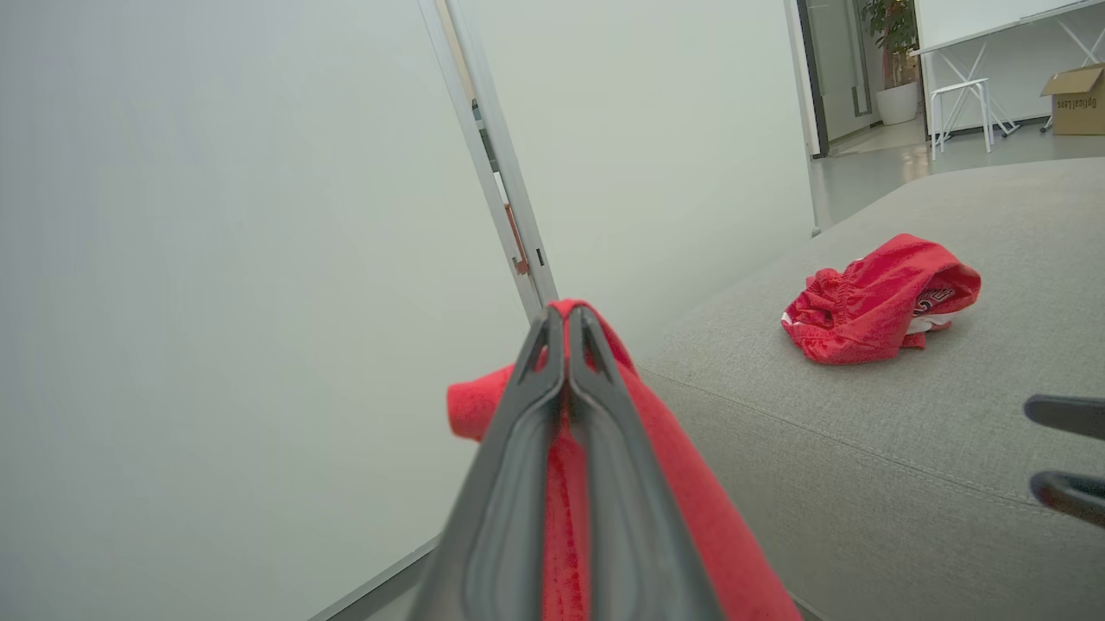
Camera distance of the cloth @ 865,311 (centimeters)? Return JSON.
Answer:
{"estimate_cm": 42.4}
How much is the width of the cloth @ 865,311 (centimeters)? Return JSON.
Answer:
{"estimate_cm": 9.7}
